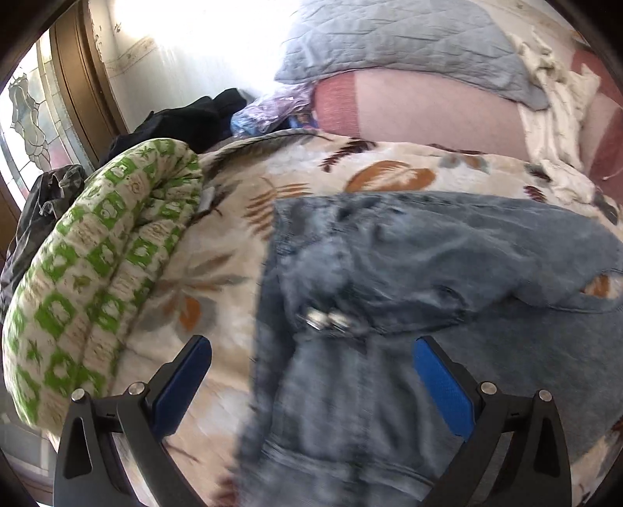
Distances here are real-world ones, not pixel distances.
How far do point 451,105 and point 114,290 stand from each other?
0.676 metres

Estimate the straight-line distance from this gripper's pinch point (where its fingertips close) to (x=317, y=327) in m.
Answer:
0.063

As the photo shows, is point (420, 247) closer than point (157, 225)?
Yes

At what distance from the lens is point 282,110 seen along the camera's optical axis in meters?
0.464

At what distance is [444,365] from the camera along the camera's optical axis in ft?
0.258

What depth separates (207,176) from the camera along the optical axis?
413 millimetres

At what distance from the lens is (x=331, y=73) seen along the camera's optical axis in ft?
1.315

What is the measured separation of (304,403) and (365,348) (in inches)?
2.46

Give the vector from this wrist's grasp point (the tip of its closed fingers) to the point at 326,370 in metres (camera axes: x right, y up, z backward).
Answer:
(0.012, -0.040, -0.036)

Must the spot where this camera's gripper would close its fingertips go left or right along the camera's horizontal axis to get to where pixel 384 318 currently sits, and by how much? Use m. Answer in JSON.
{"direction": "right", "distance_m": 0.063}

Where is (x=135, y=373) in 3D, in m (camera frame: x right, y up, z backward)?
(-0.191, -0.113, -0.191)

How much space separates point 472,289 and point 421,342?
0.113 m

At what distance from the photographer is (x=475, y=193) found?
12.15 inches

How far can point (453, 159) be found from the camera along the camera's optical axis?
0.381m

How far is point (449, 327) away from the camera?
17.7cm

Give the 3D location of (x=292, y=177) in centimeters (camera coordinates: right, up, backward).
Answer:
(-3.2, 16.1, -39.6)

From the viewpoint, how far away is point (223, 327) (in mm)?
220

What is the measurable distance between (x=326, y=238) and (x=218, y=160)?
0.313m

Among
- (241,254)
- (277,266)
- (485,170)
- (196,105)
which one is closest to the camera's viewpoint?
(277,266)

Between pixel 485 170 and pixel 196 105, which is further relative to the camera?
pixel 196 105

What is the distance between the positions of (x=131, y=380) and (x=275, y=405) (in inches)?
6.81

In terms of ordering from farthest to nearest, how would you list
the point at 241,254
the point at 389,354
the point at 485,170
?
the point at 485,170, the point at 241,254, the point at 389,354

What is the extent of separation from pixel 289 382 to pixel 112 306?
22.3cm

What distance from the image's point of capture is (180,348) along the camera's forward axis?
7.66 inches

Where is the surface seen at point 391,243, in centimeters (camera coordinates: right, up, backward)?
(7.5, 2.4, -21.0)

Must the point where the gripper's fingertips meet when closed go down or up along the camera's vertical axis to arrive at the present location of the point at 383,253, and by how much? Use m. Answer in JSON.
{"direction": "up", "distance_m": 0.049}

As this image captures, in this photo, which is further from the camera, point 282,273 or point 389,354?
point 282,273
